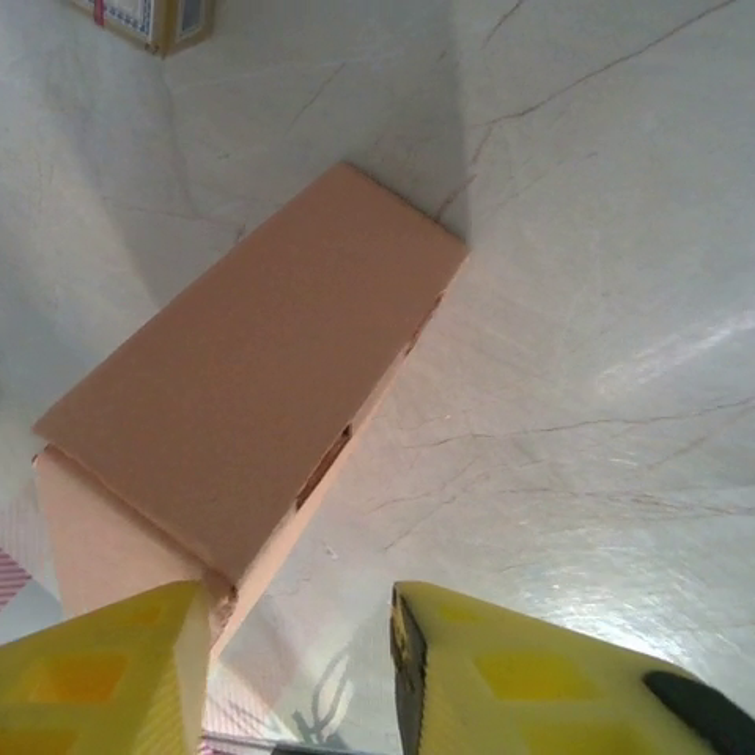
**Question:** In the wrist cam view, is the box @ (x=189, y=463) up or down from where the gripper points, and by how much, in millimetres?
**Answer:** up: 16 millimeters

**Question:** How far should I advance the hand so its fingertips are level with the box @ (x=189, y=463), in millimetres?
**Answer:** 16 millimeters

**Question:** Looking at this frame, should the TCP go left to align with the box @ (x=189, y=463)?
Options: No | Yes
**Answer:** Yes

